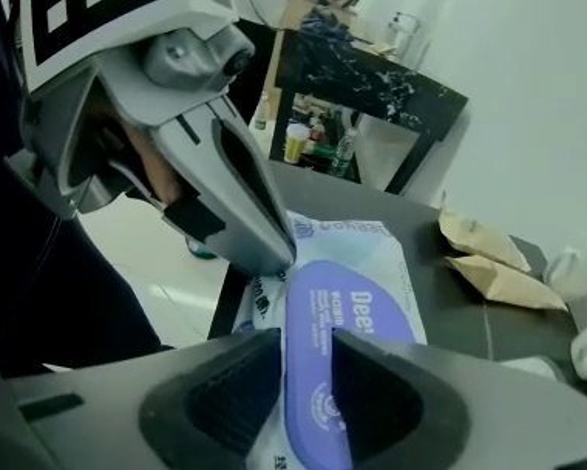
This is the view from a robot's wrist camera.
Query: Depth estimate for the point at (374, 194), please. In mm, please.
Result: 240 mm
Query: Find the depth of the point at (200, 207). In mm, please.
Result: 93 mm
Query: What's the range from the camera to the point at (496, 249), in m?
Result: 0.205 m
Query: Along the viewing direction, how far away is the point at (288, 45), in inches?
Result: 16.8 in
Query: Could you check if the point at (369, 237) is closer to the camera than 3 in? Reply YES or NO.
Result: NO
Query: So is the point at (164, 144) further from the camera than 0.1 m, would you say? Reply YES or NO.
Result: NO
